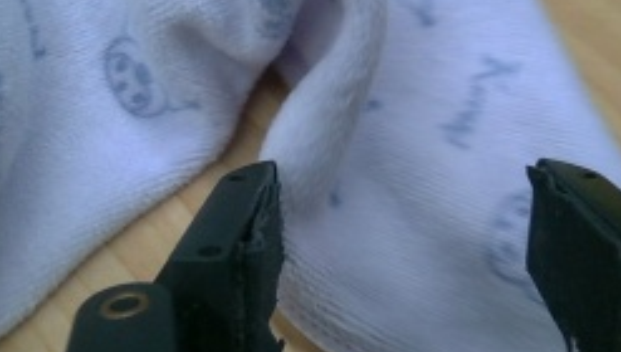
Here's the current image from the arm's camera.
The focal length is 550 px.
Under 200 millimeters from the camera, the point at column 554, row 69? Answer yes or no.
yes

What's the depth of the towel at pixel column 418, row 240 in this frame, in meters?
about 0.115 meters

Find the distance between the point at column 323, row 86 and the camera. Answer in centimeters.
about 11.0 centimeters

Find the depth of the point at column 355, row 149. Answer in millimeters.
about 130 millimeters

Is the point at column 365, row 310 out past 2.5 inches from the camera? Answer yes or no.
yes

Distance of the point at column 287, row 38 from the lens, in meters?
about 0.127 meters

